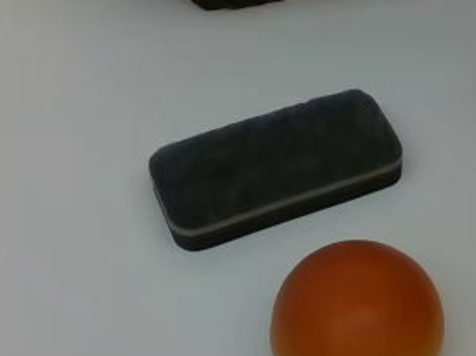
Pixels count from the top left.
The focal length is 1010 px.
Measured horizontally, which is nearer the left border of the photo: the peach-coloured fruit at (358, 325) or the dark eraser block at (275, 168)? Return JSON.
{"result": "the dark eraser block"}
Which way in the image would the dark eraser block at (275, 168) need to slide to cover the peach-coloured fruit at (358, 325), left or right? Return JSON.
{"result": "right"}
